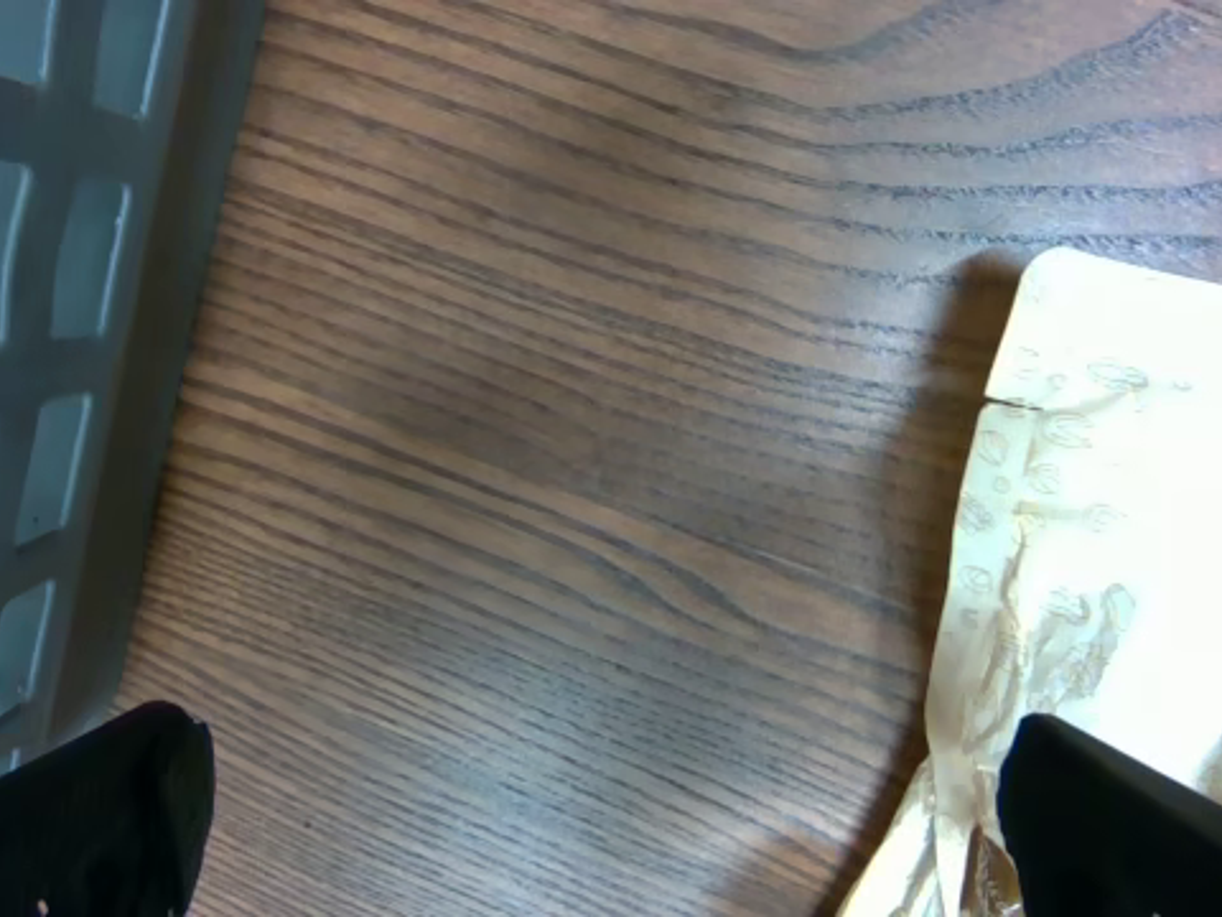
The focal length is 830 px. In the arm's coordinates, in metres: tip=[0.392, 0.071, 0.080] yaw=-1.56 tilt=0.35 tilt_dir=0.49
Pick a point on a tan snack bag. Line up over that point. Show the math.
Tan snack bag: at (1177, 607)
Spot straight below the gripper: (655, 561)
Offset right in the picture ≈ 0.082 m
Offset up in the picture ≈ 0.009 m (measured parallel to the ground, though from here the point appears below the landing spot)
Picture right, in the arm's axes = (cos(yaw), sin(yaw)) = (cos(-1.56), sin(-1.56)) = (0.011, -1.000)
Picture up, in the arm's axes = (-sin(yaw), cos(yaw)) = (1.000, 0.011)
Move = offset right × picture right + offset up × picture up = 0.082 × (0.011, -1.000) + 0.009 × (1.000, 0.011) = (0.010, -0.082) m
Goal = tip + move = (0.392, 0.071) + (0.010, -0.082) = (0.402, -0.011) m
Distance to move = √(0.010² + (-0.082)²) = 0.083 m
Lined up already (within 0.02 m)? 0.083 ≥ 0.02, so no
